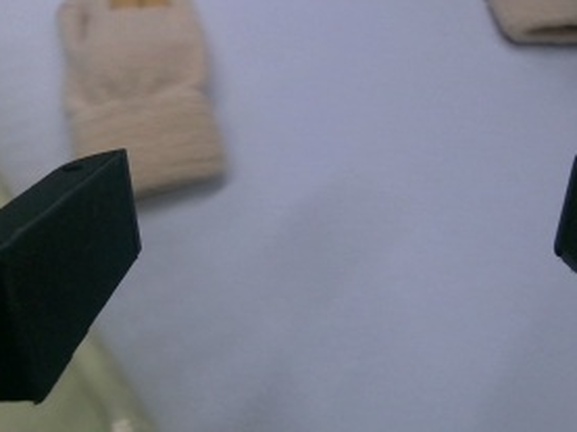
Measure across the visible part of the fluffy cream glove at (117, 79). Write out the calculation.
Physical size ≈ 7.5 cm
Edge pixels: (64, 89), (204, 65)
Size in pixels = √((204 - 64)² + (89 - 65)²) = 142 px
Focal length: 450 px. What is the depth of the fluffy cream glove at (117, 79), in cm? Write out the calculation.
Depth = focal length × physical size / size in pixels = 450 × 7.5 / 142 = 23.8 cm
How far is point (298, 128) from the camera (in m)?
0.27
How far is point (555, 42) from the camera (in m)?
0.33
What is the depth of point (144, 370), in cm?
18.8
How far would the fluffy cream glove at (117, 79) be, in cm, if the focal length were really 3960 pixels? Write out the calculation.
Depth = focal length × physical size / size in pixels = 3960 × 7.5 / 142 = 209.2 cm
